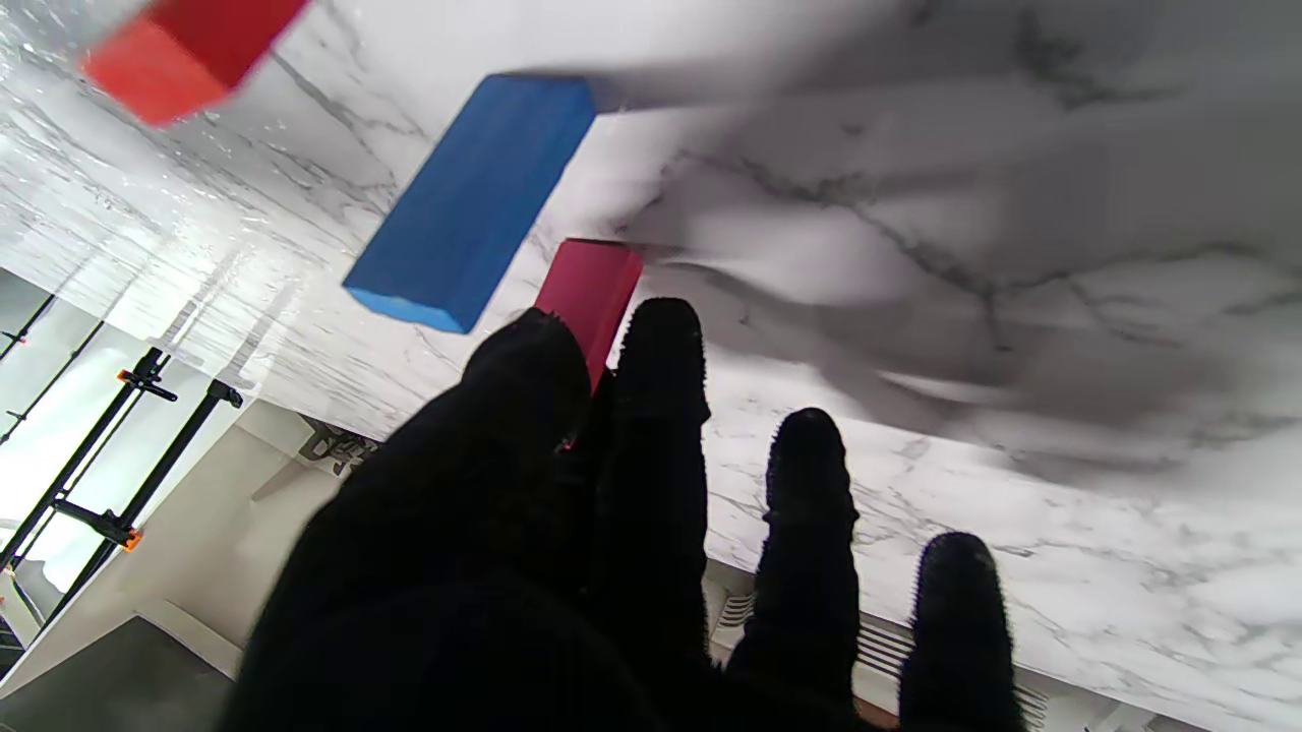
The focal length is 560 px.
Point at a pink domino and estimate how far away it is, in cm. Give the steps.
Pixel: (590, 294)
Edge pixels: (539, 291), (620, 321)
Size in the image = √((620 − 539)² + (321 − 291)²) = 86 px
Real size ≈ 1.9 cm
Depth = focal length × real size / size in the image = 560 × 1.9 / 86 = 12.4 cm
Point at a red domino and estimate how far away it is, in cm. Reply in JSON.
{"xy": [187, 50], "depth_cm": 4.2}
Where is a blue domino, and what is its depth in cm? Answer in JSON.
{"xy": [474, 199], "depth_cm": 7.6}
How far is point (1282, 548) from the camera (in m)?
0.125
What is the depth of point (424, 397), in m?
0.348
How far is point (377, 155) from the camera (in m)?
0.123
